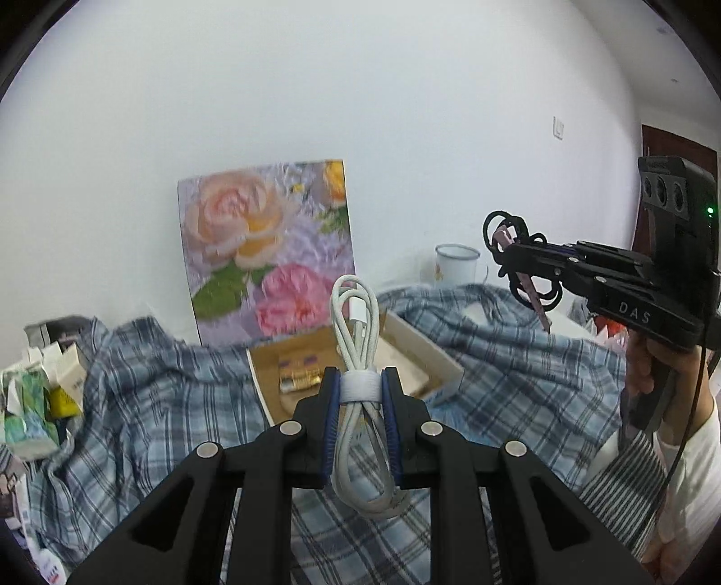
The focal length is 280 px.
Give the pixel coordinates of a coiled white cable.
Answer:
(356, 324)

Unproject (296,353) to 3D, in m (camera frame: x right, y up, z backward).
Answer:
(-0.093, -0.072, -0.393)

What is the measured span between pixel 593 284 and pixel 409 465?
0.454 ft

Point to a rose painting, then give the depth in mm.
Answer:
(266, 248), 440 mm

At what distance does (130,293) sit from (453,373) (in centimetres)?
59.0

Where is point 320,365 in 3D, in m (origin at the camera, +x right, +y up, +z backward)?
(-0.051, -0.078, -0.345)

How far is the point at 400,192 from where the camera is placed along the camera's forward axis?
1.956 ft

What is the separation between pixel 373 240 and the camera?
618 mm

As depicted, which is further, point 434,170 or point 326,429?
point 434,170

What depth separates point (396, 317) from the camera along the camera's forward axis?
17.72 inches

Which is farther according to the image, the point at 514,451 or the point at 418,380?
the point at 418,380

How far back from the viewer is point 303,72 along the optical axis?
38.7 cm

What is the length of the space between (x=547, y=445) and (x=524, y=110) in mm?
978

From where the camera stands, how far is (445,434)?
7.5 centimetres

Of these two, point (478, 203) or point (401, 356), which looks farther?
point (478, 203)

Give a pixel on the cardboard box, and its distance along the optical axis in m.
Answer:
(444, 365), 0.366 m

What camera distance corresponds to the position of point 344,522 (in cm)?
20.0

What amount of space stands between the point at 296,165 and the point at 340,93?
0.20m

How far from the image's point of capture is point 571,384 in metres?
0.32

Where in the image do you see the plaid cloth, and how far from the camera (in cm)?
(149, 405), 28.6 cm

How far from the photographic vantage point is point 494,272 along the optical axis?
33.01 inches
